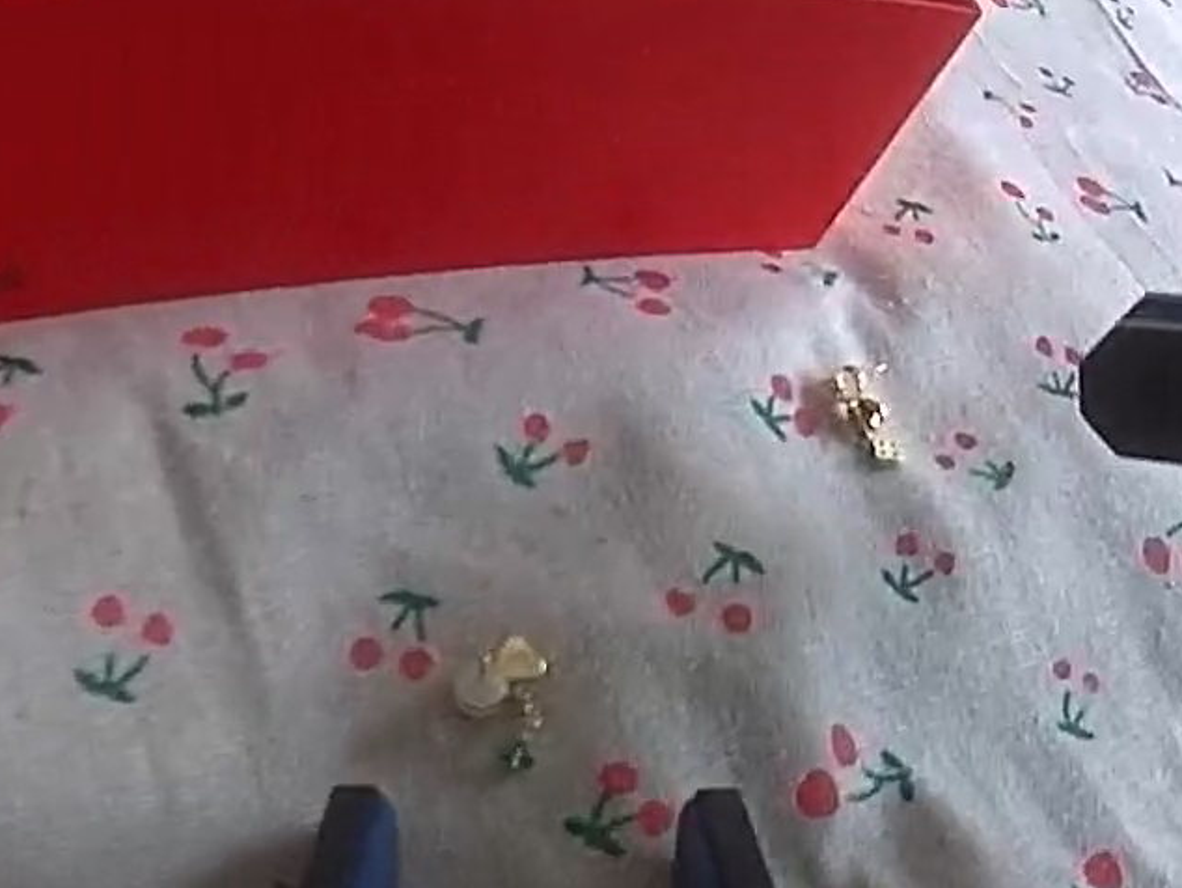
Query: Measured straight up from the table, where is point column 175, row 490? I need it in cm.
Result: 0.0
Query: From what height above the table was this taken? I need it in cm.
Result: 11.9
